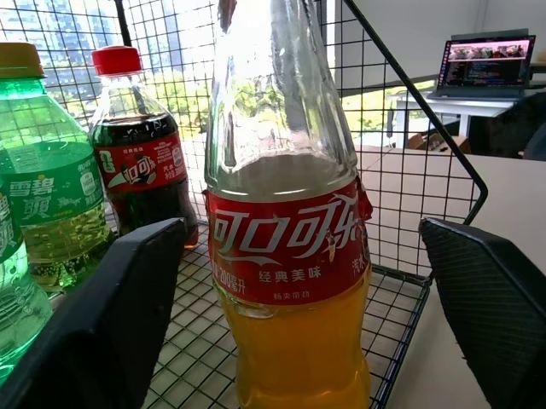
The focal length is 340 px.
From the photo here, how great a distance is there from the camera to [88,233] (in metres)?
0.223

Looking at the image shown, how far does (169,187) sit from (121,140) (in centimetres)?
4.5

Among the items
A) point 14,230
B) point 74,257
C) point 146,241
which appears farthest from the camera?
point 74,257

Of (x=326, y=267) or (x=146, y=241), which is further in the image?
(x=326, y=267)

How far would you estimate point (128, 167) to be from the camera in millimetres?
222

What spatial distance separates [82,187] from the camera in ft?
0.696

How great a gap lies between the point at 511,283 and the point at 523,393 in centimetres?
1.9

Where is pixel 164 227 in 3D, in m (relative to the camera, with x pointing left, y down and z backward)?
(0.028, 0.006, -0.088)

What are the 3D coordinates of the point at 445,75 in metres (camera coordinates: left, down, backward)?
(-0.664, -0.501, -1.278)

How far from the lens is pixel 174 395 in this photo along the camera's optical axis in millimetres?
162

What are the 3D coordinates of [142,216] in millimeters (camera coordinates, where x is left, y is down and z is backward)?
(91, 7, -236)

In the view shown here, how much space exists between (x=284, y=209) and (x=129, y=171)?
160 mm

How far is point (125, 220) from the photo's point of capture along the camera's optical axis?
0.777 ft

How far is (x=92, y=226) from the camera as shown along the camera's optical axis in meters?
0.225

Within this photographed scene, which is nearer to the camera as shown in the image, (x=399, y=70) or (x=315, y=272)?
(x=315, y=272)

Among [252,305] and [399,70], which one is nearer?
[252,305]

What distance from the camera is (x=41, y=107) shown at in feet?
0.635

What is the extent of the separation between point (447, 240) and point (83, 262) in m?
0.222

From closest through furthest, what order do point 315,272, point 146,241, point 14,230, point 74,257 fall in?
point 146,241 → point 315,272 → point 14,230 → point 74,257

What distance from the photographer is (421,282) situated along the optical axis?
21.7 cm

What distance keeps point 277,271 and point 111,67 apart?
0.188 meters

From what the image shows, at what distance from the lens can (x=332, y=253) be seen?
10.2cm
